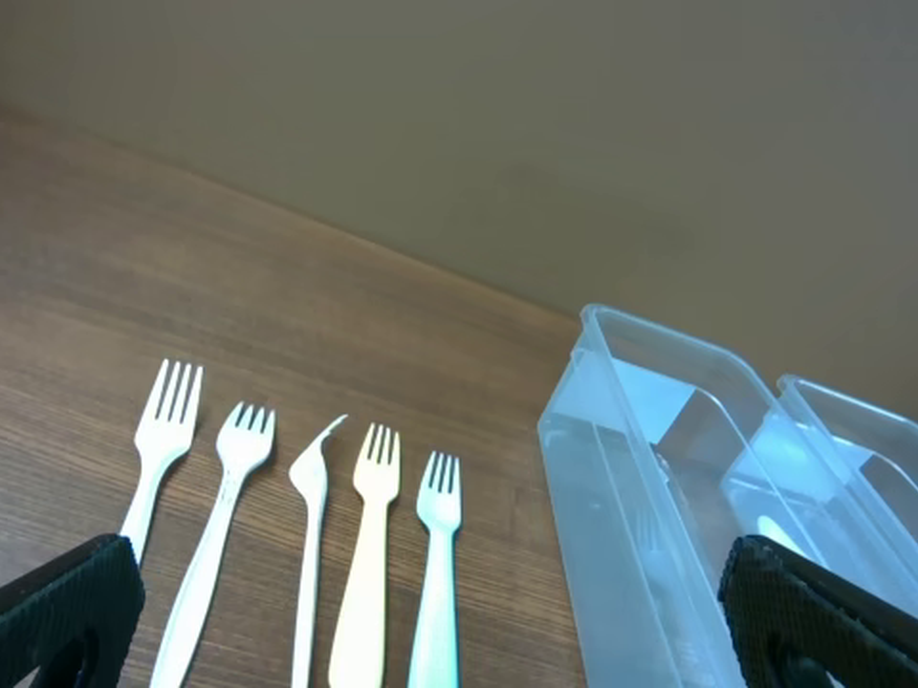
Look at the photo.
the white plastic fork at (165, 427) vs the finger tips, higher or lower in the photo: higher
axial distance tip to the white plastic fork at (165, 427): 200 millimeters
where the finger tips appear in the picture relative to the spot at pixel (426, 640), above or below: above
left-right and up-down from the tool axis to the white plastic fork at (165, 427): left 142 millimeters, then down 108 millimeters
